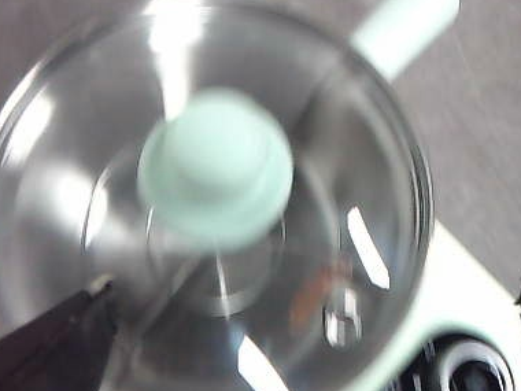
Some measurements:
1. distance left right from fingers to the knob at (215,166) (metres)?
0.031m to the left
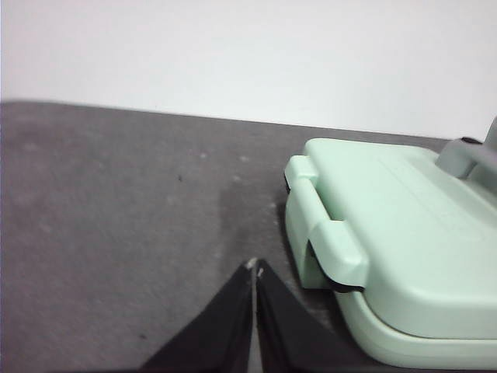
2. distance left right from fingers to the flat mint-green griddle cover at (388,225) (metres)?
0.097m to the right
